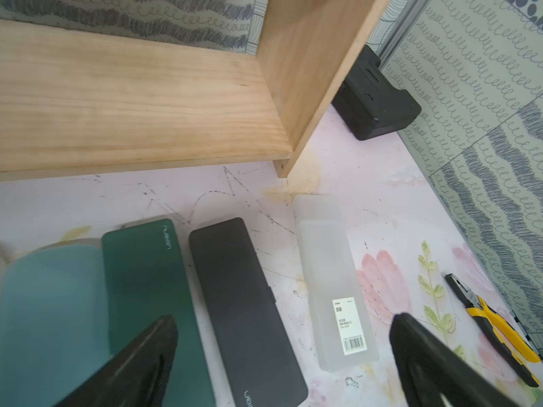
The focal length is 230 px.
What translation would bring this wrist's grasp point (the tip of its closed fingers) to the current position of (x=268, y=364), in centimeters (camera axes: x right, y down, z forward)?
(-0.8, 10.6, 14.2)

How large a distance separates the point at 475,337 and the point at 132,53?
64.5 centimetres

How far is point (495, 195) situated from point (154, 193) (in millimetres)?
637

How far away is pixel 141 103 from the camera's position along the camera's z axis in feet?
0.929

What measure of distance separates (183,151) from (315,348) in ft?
0.895

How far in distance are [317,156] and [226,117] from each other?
19.2 centimetres

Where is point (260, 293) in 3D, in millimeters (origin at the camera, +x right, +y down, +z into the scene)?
(-12, 97, 266)

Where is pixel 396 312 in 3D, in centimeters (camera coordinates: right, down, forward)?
(18.7, 15.2, 33.2)

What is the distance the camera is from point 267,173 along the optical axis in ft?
1.240

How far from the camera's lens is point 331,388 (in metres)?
0.266

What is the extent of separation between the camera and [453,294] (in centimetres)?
37.5

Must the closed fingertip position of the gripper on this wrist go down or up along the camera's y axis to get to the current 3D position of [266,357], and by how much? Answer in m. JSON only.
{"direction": "down", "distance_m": 0.101}

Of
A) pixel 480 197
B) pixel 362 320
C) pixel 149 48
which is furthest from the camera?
pixel 480 197

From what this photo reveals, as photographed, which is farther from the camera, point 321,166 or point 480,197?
point 480,197

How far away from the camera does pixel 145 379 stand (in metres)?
0.082

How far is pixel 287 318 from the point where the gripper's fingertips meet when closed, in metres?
0.211

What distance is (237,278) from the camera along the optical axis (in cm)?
26.6

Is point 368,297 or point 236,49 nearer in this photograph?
point 368,297

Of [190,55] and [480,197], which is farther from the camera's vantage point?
[480,197]

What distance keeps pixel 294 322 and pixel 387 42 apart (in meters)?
0.703

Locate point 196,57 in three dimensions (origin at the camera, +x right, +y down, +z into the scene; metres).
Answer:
(-0.114, -0.209, 0.351)

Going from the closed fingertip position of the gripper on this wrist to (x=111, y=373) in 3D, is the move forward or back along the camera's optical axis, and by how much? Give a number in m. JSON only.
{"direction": "back", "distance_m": 0.029}

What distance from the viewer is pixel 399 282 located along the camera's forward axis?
357 millimetres

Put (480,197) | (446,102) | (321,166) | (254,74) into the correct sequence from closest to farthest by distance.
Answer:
(254,74) < (321,166) < (480,197) < (446,102)

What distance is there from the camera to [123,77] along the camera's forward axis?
0.960ft

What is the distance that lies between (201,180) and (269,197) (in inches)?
4.07

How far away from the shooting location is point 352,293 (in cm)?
30.0
